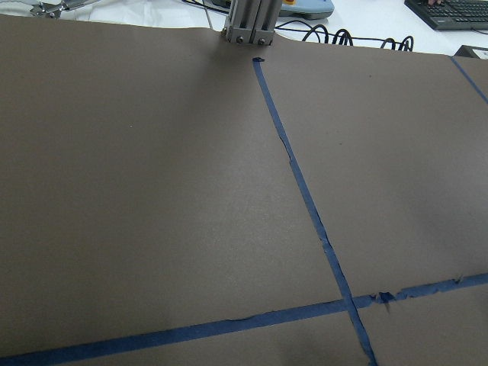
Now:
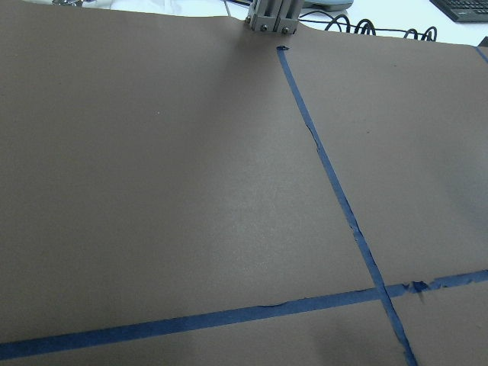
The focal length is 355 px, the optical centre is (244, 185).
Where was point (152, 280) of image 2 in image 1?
[119, 296]
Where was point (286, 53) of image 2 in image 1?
[261, 65]
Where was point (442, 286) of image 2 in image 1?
[409, 296]
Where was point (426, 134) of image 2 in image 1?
[398, 145]
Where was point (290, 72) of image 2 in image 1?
[265, 83]
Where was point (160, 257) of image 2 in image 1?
[128, 272]
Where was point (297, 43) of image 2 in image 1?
[273, 54]
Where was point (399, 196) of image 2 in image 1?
[369, 207]
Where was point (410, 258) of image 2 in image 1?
[378, 269]
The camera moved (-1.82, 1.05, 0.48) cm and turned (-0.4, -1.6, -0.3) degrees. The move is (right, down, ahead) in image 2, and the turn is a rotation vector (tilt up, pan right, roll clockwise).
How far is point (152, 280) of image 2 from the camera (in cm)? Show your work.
In image 1: (119, 296)
Lens distortion: small
Corrected for the turn = (119, 296) rotated by (0.4, 1.6, 0.3) degrees = (130, 292)
Shift in x = 130 - 152 = -22 px
Pixels from centre = 130 - 244 = -114 px
Depth = (focal length × move right - pixels from centre × move ahead) / shift = (355 × (-1.82) - (-114) × 0.48) / (-22) = (-646.1 - (-54.72)) / (-22) = -591.38 / (-22) = 26.9 cm
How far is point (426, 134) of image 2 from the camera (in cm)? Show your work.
In image 1: (398, 145)
Lens distortion: small
Corrected for the turn = (398, 145) rotated by (0.4, 1.6, 0.3) degrees = (410, 143)
Shift in x = 410 - 426 = -16 px
Pixels from centre = 410 - 244 = 166 px
Depth = (focal length × move right - pixels from centre × move ahead) / shift = (355 × (-1.82) - 166 × 0.48) / (-16) = (-646.1 - 79.68) / (-16) = -725.78 / (-16) = 45.4 cm
